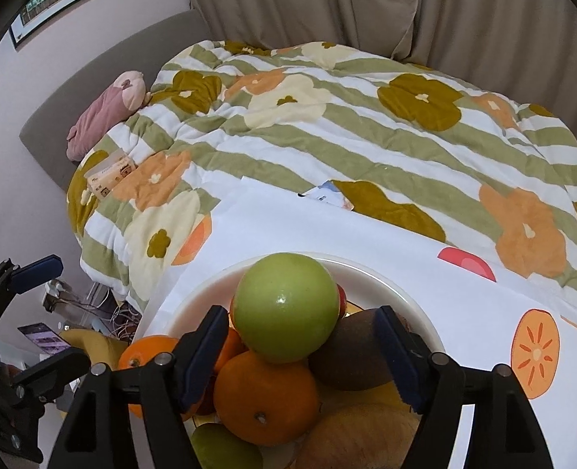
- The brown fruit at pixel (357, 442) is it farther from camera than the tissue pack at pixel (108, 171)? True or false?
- False
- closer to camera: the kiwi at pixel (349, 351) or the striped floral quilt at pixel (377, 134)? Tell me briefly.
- the kiwi
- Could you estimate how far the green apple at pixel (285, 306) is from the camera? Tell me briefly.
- It's 9.7 cm away.
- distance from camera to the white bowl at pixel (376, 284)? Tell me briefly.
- The camera is 14.2 cm from the white bowl at pixel (376, 284).
